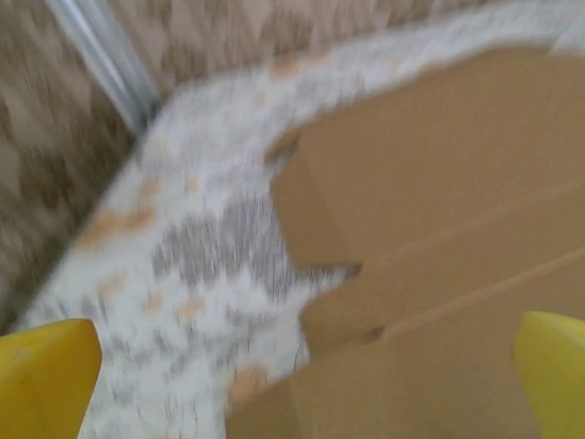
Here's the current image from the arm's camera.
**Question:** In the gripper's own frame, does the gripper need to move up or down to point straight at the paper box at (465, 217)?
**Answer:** down

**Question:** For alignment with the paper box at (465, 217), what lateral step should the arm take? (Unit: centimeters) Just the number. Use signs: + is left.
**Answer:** -9.2

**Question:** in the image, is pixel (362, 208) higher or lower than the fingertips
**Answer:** higher

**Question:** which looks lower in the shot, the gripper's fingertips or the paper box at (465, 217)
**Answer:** the gripper's fingertips

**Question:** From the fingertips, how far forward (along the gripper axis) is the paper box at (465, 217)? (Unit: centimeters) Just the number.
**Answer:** 13.3

